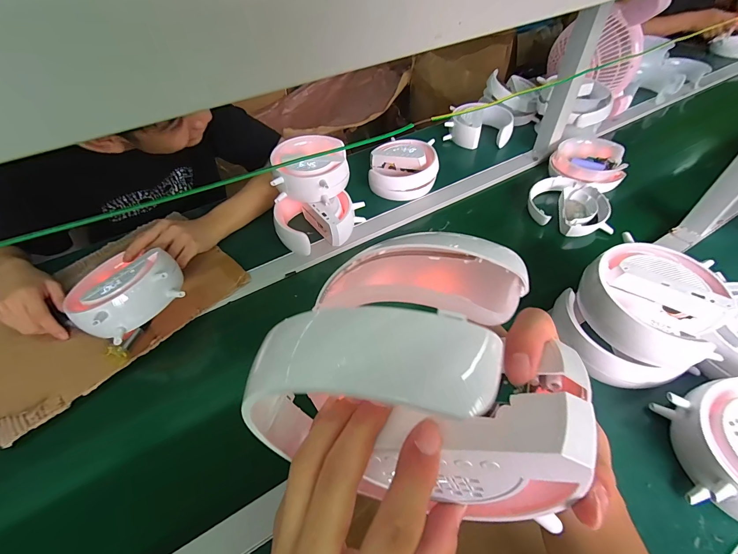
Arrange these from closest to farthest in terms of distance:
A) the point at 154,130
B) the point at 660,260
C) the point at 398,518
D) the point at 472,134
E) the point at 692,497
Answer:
the point at 398,518 < the point at 692,497 < the point at 660,260 < the point at 154,130 < the point at 472,134

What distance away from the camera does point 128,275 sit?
483mm

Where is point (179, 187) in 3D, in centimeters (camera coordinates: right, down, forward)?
(-42.1, -19.8, 73.8)

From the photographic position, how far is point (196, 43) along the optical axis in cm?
118.1

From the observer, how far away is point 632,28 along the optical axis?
749 millimetres

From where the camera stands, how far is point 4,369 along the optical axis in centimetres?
49.4

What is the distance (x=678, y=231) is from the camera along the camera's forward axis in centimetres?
60.4

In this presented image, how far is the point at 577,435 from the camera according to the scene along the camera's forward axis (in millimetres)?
132

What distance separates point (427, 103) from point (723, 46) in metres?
0.975

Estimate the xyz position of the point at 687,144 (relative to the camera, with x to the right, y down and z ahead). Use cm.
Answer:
(90.4, -37.5, 94.3)

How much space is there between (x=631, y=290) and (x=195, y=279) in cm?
65.7

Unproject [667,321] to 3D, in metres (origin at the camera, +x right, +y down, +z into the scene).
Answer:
(0.380, 0.057, 0.423)

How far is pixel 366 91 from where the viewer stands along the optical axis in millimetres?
1482

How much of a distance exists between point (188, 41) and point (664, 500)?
1635 millimetres

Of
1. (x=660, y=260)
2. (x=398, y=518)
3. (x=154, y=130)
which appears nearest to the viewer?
(x=398, y=518)

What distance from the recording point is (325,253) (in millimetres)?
642

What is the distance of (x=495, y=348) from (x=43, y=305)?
0.675 meters

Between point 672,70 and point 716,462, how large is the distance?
1.123m

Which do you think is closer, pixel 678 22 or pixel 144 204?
pixel 144 204

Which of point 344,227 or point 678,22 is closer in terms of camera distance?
point 344,227

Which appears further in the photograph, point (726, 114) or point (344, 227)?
point (726, 114)

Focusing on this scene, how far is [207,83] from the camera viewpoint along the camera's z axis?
1.267 meters

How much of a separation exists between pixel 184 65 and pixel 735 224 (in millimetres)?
1600
